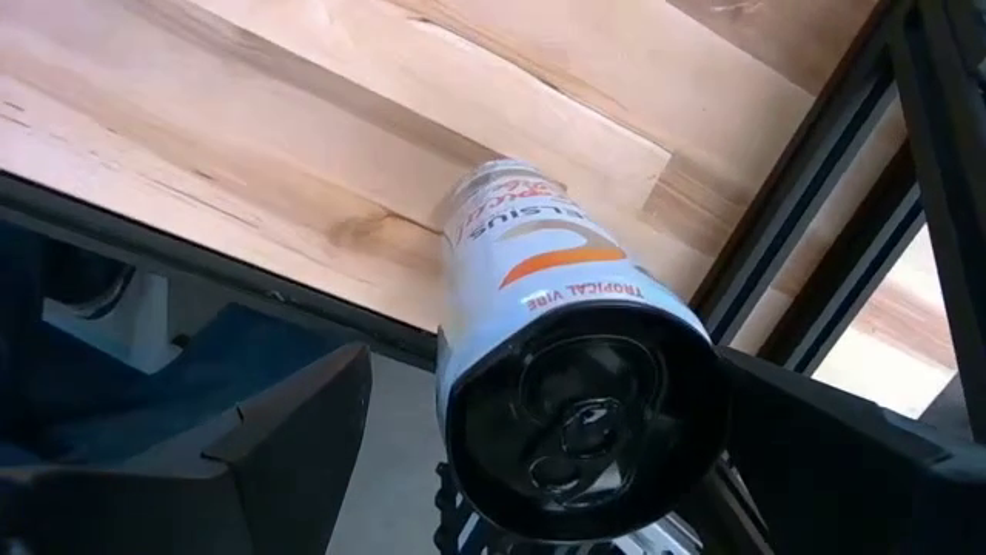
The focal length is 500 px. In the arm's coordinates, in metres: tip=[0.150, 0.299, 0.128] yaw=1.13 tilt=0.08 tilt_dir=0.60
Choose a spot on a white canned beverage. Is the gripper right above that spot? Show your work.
White canned beverage: at (563, 370)
Going straight down, the gripper lands at: (549, 362)
Offset right in the image ≈ 0.001 m
Offset up in the image ≈ 0.005 m
Image right, in the arm's axes = (cos(yaw), sin(yaw)) = (cos(1.13), sin(1.13)) = (0.427, 0.904)
Image up, in the arm's axes = (-sin(yaw), cos(yaw)) = (-0.904, 0.427)
Move = offset right × image right + offset up × image up = 0.001 × (0.427, 0.904) + 0.005 × (-0.904, 0.427) = (-0.004, 0.003) m
Target = tip + move = (0.150, 0.299) + (-0.004, 0.003) = (0.146, 0.302) m
Distance to move = √((-0.004)² + 0.003²) = 0.005 m
Lined up (within 0.02 m)? 0.005 < 0.02, so yes
